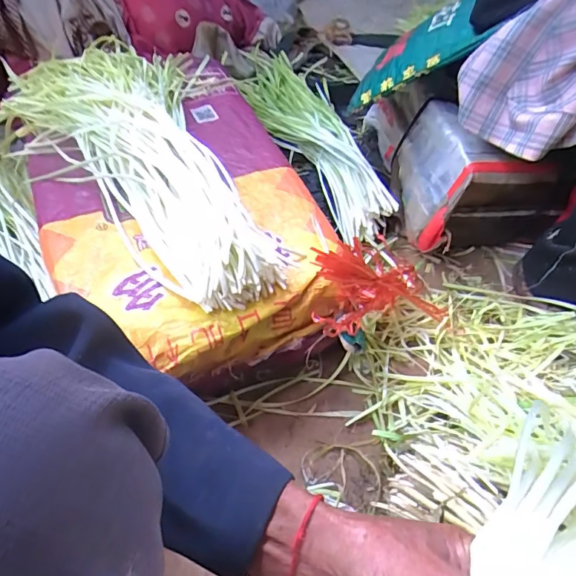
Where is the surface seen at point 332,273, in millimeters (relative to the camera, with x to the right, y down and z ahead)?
(57, -18, 570)

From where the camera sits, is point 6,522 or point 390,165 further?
point 390,165

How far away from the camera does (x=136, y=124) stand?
625 mm

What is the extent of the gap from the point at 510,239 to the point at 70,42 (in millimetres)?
1071

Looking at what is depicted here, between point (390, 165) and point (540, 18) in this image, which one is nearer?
point (540, 18)

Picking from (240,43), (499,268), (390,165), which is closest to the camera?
(499,268)

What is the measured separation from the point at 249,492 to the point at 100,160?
22.62 inches

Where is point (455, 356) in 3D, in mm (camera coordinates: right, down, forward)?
(259, 106, 692)

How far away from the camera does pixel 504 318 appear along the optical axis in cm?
74.2

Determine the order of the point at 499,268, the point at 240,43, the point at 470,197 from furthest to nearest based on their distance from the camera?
1. the point at 240,43
2. the point at 499,268
3. the point at 470,197

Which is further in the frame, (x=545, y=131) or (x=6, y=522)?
(x=545, y=131)

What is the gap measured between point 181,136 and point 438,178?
1.427 feet

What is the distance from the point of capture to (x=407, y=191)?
32.14 inches

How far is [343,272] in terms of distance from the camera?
1.869ft

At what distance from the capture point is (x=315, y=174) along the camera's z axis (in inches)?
37.26

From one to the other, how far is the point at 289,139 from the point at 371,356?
0.557 metres

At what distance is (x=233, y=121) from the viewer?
31.63 inches

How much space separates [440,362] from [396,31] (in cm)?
136.2

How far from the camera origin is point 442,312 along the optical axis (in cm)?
74.1

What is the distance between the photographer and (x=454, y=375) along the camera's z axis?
65.8 cm

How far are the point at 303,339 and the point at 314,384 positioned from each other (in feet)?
0.296

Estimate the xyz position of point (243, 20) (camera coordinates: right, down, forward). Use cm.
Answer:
(-12.3, -74.3, 124.2)

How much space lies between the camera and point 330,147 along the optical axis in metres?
0.929
